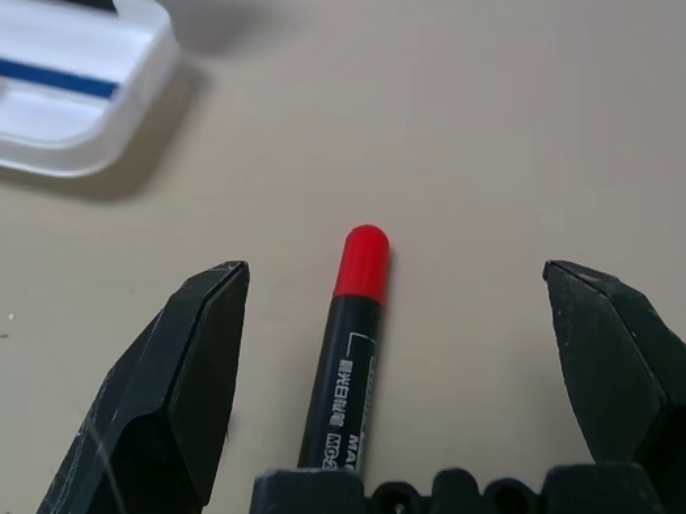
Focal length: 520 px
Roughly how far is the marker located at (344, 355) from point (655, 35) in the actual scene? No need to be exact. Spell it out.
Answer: twenty-seven centimetres
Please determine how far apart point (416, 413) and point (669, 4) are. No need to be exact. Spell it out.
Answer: thirty-one centimetres
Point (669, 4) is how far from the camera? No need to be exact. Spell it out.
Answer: thirty-one centimetres
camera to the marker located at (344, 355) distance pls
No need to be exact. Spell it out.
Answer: sixteen centimetres
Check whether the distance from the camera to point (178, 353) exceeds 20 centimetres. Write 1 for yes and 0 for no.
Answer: 0
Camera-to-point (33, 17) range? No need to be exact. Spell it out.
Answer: twenty-four centimetres
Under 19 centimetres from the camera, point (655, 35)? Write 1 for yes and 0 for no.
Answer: 0
